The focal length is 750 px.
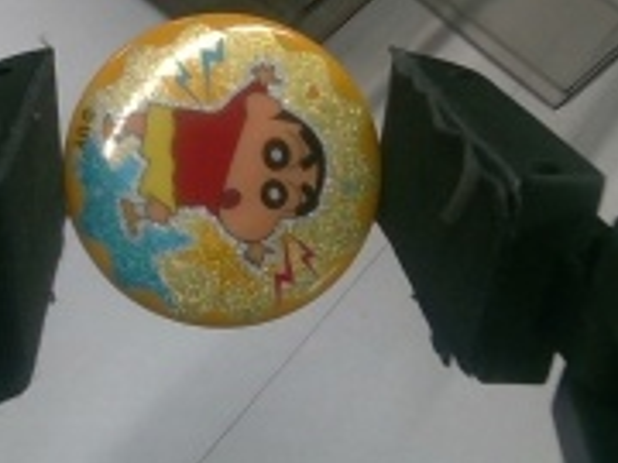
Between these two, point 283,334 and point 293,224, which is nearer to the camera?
point 293,224

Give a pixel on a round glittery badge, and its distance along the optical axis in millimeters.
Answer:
(224,173), 91 millimeters

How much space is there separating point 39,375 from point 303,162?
5.21 inches

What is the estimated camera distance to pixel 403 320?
0.237 meters

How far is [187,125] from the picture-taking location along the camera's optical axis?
90mm

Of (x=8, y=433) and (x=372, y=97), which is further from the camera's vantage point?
(x=372, y=97)

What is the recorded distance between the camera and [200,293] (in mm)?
91

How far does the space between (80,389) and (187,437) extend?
31 millimetres

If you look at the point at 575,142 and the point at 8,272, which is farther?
the point at 575,142

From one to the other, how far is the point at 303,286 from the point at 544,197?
0.100 feet

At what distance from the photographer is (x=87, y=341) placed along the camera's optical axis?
20.2cm

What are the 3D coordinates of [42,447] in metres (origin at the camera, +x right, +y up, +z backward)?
(-0.068, -0.056, -0.186)

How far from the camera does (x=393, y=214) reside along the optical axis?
99 millimetres

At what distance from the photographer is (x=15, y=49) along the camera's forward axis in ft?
0.785

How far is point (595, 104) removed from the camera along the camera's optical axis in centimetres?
31.4

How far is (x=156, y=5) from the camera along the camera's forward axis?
0.267 metres

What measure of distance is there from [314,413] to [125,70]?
0.472ft

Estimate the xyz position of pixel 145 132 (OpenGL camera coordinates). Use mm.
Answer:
(-20, 12, -90)
